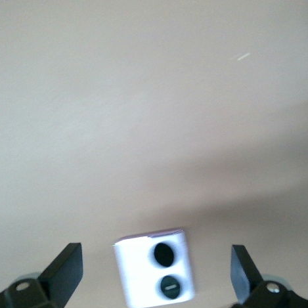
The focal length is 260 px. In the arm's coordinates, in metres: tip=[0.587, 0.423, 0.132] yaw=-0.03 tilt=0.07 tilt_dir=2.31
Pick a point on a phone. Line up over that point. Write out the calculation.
Phone: at (154, 275)
Spot straight below the gripper: (170, 201)
Gap right in the image ≈ -0.019 m
Gap up in the image ≈ -0.086 m
Image right, in the arm's axes = (cos(yaw), sin(yaw)) = (cos(-0.03), sin(-0.03)) = (1.000, -0.030)
Image up, in the arm's axes = (-sin(yaw), cos(yaw)) = (0.030, 1.000)
Move = gap right * image right + gap up * image up = -0.019 * (1.000, -0.030) + (-0.086) * (0.030, 1.000) = (-0.022, -0.085) m
New position = tip + move = (0.587, 0.423) + (-0.022, -0.085) = (0.565, 0.338) m
Distance to move = sqrt((-0.022)^2 + (-0.085)^2) = 0.088 m
Lined up before the move (within 0.02 m)? 0.088 >= 0.02, so no
